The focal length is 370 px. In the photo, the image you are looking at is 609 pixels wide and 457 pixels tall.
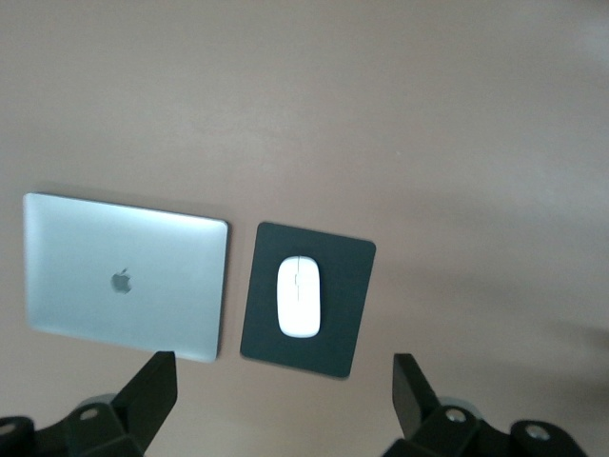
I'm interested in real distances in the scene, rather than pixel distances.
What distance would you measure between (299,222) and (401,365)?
14.73 inches

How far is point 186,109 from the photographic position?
19.40 inches

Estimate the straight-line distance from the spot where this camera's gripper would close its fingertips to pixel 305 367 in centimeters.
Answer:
40.0

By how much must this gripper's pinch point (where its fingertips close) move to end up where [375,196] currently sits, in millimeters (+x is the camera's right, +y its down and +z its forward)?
(100, -110, 325)

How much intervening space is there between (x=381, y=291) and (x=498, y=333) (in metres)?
0.171

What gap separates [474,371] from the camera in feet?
1.697

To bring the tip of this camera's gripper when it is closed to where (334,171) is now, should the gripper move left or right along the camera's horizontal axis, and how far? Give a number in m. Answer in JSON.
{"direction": "right", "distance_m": 0.046}

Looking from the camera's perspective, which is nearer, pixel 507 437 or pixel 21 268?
pixel 507 437

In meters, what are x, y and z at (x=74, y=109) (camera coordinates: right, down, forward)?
(-0.323, -0.170, 0.507)

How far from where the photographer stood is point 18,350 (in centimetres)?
58.0

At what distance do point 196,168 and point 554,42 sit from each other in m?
0.475

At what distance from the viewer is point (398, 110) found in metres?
0.468

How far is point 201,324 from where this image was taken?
534 millimetres

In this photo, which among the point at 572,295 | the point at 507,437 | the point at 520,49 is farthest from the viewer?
the point at 572,295

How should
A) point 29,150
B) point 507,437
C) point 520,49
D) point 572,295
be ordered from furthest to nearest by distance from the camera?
point 29,150 → point 572,295 → point 520,49 → point 507,437

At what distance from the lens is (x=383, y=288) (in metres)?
0.509

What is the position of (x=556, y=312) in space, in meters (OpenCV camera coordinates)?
(0.335, 0.108, 0.493)

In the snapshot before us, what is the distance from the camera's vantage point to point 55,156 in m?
0.520

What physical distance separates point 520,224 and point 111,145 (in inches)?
22.17

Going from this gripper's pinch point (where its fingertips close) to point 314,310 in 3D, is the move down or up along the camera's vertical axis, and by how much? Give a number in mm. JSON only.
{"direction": "down", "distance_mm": 42}

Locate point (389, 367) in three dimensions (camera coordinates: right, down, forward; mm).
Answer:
(118, 194, 528)

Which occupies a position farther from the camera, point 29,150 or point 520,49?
point 29,150

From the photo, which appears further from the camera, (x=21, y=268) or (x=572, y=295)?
(x=21, y=268)

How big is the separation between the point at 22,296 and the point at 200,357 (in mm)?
294

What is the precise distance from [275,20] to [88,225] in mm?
380

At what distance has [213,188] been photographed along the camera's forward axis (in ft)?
1.665

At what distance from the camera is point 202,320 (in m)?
0.533
